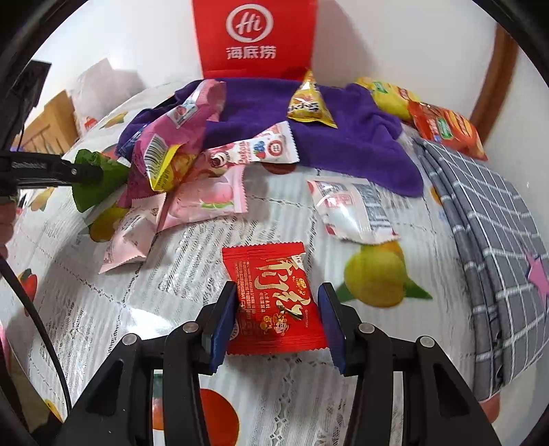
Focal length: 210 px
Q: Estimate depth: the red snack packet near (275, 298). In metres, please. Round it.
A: Roughly 0.10 metres from the viewpoint.
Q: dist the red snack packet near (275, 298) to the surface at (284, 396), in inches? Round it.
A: It's about 2 inches.
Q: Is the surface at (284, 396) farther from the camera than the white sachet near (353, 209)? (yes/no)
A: No
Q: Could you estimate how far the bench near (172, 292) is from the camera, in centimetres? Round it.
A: Around 12 centimetres.
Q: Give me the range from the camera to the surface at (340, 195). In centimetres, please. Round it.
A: Approximately 16 centimetres.
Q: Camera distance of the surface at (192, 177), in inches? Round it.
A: Its depth is about 7 inches.
